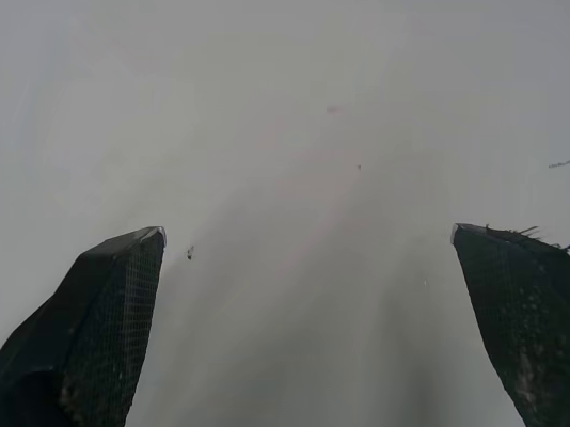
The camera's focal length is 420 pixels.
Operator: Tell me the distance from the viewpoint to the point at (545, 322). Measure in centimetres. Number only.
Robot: 6.9
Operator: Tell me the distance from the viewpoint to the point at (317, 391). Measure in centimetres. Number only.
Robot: 12.4
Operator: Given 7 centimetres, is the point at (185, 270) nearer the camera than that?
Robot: No.
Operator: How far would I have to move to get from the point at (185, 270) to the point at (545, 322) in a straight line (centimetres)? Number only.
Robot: 10.6
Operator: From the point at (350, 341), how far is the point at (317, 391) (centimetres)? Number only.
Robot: 1.8
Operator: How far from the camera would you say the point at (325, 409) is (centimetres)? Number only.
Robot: 12.2
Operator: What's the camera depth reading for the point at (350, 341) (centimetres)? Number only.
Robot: 13.3
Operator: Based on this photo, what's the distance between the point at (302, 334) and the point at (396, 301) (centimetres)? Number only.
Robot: 3.2
